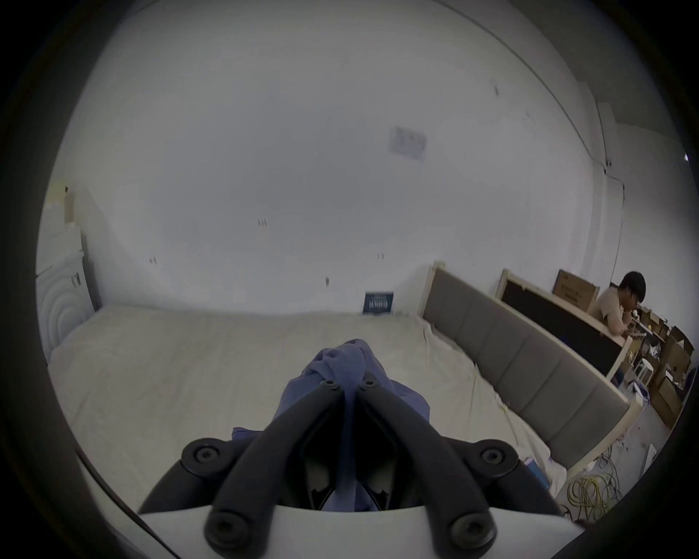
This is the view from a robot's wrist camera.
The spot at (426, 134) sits 0.876 m from the camera.
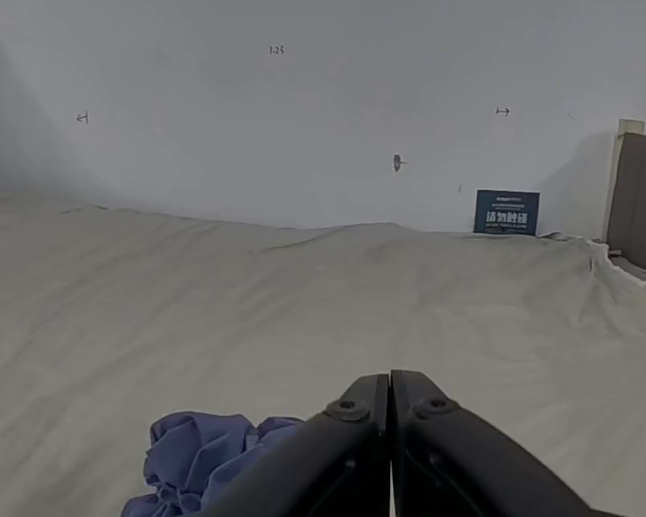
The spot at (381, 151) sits 1.162 m from the camera.
